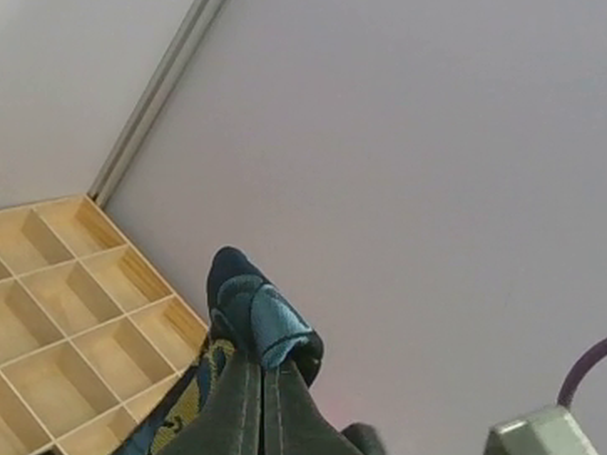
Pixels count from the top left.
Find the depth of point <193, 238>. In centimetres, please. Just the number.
108.1
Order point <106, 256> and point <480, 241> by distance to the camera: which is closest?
point <480, 241>
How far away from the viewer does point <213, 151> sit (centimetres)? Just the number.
104.0
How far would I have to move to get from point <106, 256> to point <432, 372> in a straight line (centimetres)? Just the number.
49.8
